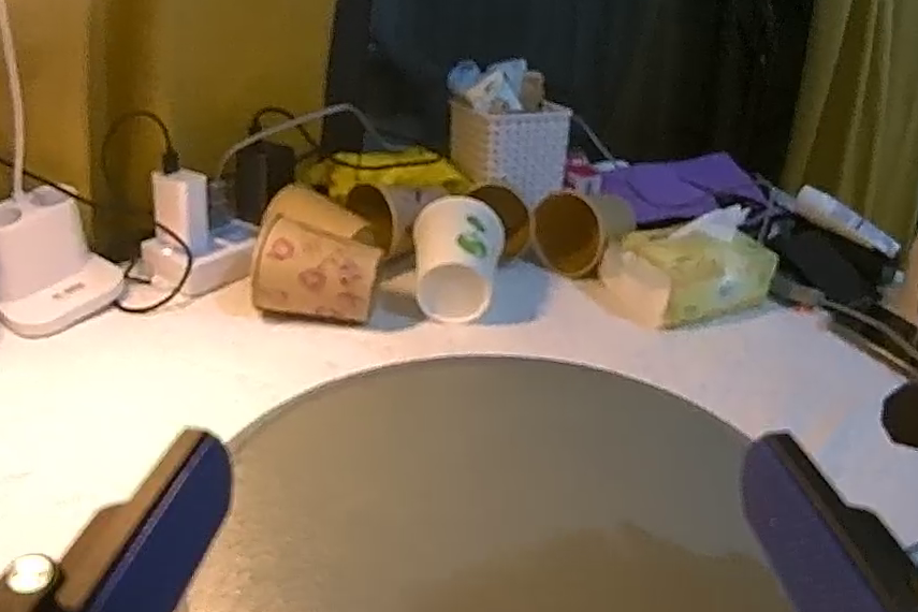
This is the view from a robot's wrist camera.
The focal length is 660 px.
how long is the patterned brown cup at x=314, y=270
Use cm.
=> 8.7 cm
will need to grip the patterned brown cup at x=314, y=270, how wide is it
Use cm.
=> 6.1 cm
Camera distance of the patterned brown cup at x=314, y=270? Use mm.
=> 436 mm
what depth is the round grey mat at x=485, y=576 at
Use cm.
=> 26.1 cm
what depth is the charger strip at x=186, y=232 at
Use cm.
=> 48.1 cm
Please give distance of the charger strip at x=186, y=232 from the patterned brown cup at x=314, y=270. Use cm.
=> 13.0 cm
